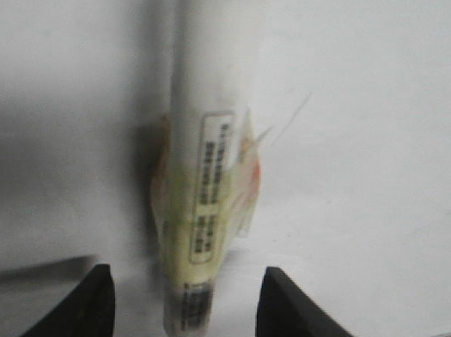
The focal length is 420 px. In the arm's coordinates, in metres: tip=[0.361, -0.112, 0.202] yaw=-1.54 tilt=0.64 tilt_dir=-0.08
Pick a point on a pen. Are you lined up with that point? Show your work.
Pen: pixel (205, 179)
Spot straight below the gripper: (188, 296)
Offset right in the picture ≈ 0.000 m
Offset up in the picture ≈ 0.024 m
Picture right, in the arm's axes = (cos(yaw), sin(yaw)) = (cos(-1.54), sin(-1.54)) = (0.031, -1.000)
Picture up, in the arm's axes = (-sin(yaw), cos(yaw)) = (1.000, 0.031)
Move = offset right × picture right + offset up × picture up = 0.000 × (0.031, -1.000) + 0.024 × (1.000, 0.031) = (0.024, 0.001) m
Goal = tip + move = (0.361, -0.112) + (0.024, 0.001) = (0.385, -0.111) m
Distance to move = √(0.024² + 0.001²) = 0.024 m
Lined up (within 0.02 m)? 0.024 ≥ 0.02, so no
